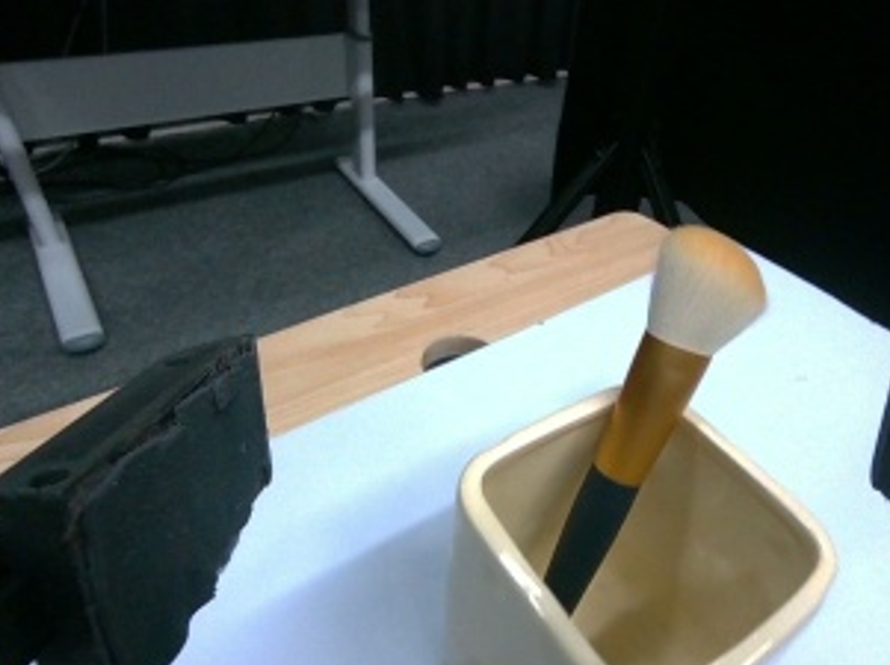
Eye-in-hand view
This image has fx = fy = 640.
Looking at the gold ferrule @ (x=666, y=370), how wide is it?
Roughly 1.8 cm.
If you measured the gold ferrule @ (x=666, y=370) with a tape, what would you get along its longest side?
Roughly 4.4 cm.
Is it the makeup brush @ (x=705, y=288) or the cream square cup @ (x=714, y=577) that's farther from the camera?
The cream square cup.
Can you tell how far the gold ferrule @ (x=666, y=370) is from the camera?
Roughly 18.5 cm.
